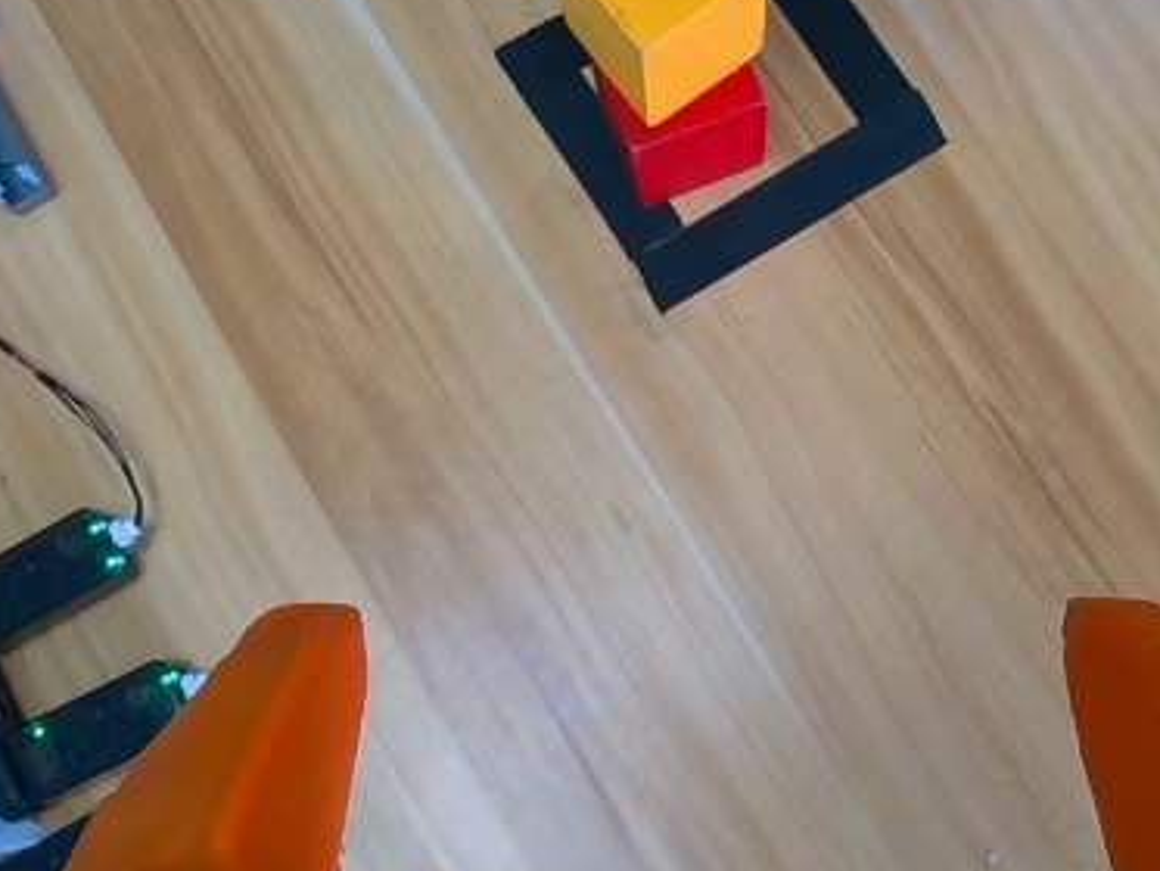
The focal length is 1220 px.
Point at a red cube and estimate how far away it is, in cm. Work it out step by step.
Position in the image: (707, 144)
Opposite edges: (616, 141), (760, 89)
Size in pixels = sqrt((760 - 616)^2 + (141 - 89)^2) = 153 px
Physical size: about 4.2 cm
Distance from the camera = focal length * physical size / size in pixels = 1220 * 4.2 / 153 = 33.5 cm
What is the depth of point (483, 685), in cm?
36.3
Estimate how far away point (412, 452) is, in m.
0.372
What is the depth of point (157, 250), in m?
0.383
